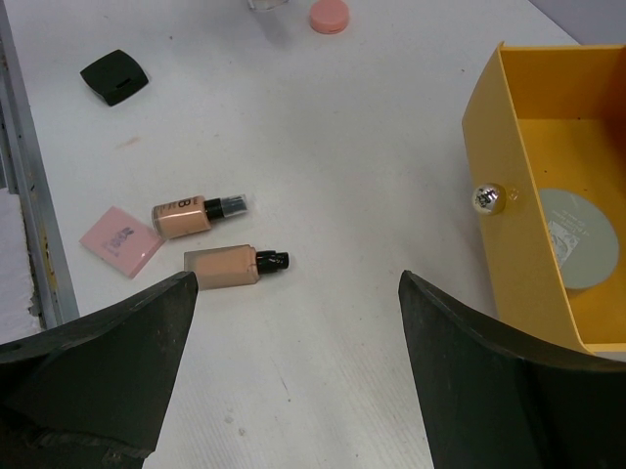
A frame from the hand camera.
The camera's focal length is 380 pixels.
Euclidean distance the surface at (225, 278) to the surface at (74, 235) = 7.4 inches
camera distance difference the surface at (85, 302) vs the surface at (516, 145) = 5.5 inches
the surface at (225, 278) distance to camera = 14.4 inches
